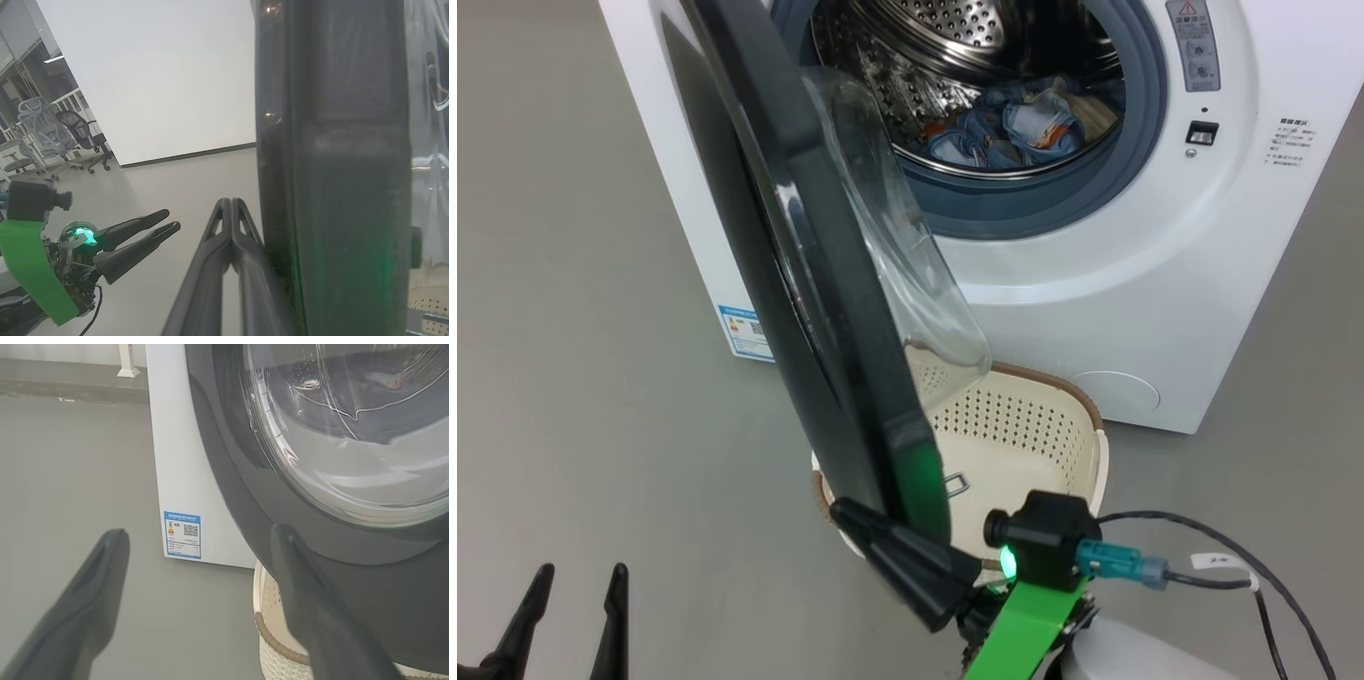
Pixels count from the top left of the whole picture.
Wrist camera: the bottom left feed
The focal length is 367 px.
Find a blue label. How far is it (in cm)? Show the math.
Location: (182, 535)
Edges: (164, 535), (201, 535)
Size in the image = 201 - 164 = 37 px
True size ≈ 6.7 cm
Depth = focal length * true size / size in the image = 367 * 6.7 / 37 = 66.5 cm
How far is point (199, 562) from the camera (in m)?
0.704
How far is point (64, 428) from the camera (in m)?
1.165
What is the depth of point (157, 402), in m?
0.523
